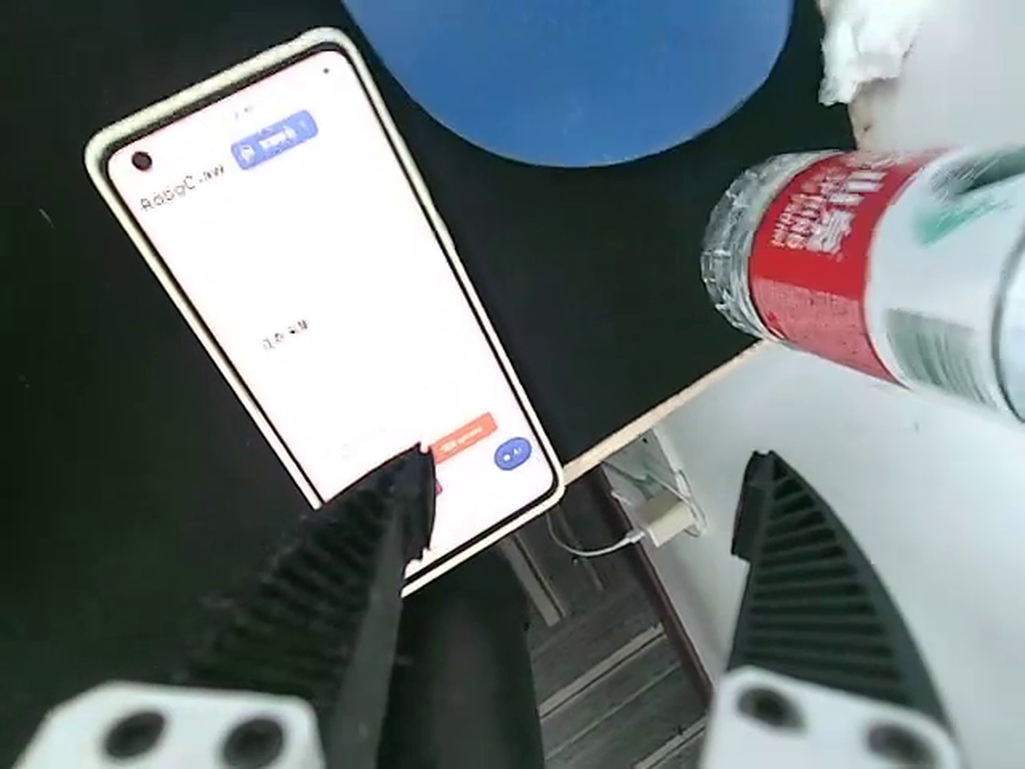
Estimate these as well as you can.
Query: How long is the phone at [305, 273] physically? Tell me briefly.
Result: 16.5 cm.
